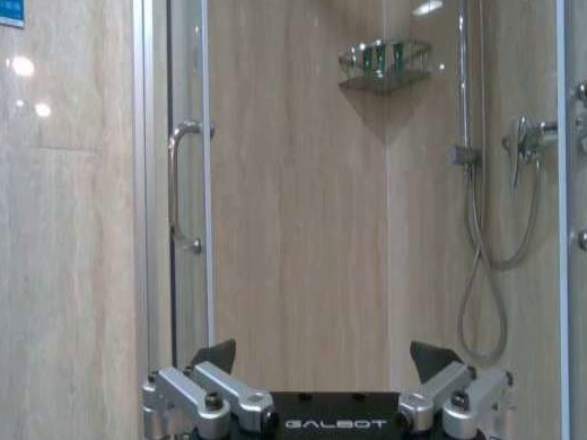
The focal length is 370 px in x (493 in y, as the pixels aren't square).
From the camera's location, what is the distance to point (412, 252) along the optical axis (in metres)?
1.203

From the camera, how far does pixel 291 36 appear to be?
1.187 metres

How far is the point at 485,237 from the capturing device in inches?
38.64

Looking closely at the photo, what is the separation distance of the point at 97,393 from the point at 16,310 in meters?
0.229

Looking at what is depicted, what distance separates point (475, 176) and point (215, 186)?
731 millimetres

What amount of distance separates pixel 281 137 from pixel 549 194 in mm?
731

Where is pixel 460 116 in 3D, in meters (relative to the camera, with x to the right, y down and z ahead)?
(0.486, -0.226, 1.059)

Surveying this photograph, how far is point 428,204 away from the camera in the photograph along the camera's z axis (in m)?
1.157

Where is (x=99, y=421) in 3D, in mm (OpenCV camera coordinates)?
(-477, 373, 911)

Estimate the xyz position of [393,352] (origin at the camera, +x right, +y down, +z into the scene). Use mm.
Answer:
(349, 345, 1258)

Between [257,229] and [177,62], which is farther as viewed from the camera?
[257,229]

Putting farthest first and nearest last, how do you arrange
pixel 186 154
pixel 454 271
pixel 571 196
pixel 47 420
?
1. pixel 454 271
2. pixel 47 420
3. pixel 186 154
4. pixel 571 196

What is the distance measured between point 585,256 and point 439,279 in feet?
2.235

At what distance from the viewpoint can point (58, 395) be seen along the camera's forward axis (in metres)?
0.876

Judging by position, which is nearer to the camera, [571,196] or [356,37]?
[571,196]

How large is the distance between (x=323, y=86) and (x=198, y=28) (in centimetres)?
71.2

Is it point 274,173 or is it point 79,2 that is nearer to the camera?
point 79,2

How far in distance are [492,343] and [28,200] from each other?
1.174 metres

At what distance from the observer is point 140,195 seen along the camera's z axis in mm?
932

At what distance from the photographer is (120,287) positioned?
36.94 inches

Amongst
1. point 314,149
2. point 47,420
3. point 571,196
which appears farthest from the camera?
point 314,149

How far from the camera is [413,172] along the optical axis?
1.216 m

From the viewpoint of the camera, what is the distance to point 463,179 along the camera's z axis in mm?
1044
